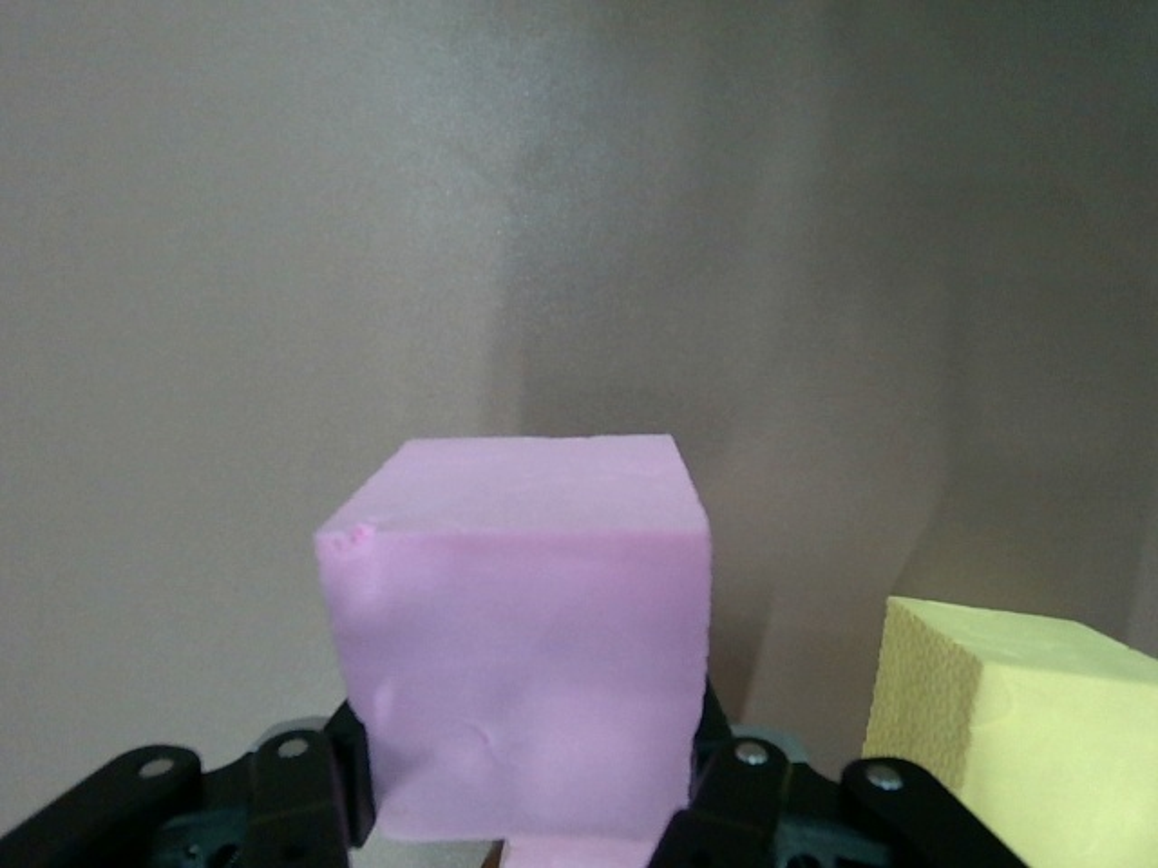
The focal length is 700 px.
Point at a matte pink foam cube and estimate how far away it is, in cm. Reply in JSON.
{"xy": [516, 583], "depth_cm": 11.0}
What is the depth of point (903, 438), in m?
0.228
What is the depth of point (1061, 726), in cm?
17.4
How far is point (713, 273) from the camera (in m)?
0.225
